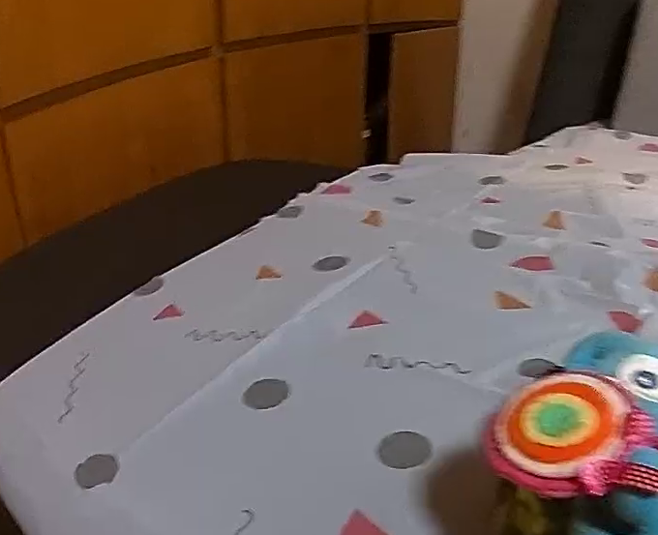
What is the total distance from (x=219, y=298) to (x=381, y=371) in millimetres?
183

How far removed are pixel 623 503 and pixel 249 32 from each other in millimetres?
969

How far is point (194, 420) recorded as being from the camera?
362 mm

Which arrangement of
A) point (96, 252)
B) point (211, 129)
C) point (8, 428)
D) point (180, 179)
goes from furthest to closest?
1. point (211, 129)
2. point (180, 179)
3. point (96, 252)
4. point (8, 428)

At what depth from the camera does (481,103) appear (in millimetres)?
1520

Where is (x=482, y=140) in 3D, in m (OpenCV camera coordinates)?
(0.394, -0.352, 1.555)

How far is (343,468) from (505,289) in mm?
227

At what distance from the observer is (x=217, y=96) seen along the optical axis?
0.96 meters

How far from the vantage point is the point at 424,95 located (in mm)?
1413

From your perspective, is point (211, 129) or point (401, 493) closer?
point (401, 493)

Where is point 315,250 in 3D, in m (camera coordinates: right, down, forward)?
(-0.013, -0.017, 0.568)

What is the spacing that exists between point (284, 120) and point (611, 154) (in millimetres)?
583

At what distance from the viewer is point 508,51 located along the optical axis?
4.652ft

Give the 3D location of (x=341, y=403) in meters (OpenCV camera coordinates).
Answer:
(0.007, 0.084, 0.363)

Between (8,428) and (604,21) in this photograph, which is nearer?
(8,428)

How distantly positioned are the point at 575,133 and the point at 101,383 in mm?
845

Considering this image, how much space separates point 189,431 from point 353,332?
0.14 metres

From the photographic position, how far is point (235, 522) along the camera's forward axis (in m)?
0.28

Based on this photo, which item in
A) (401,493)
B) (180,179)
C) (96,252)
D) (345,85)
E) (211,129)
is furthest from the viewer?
(345,85)

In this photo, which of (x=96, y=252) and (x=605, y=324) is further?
(x=96, y=252)

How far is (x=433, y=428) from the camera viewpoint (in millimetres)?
333

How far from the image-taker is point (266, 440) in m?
0.34

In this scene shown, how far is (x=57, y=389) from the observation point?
41.0 cm
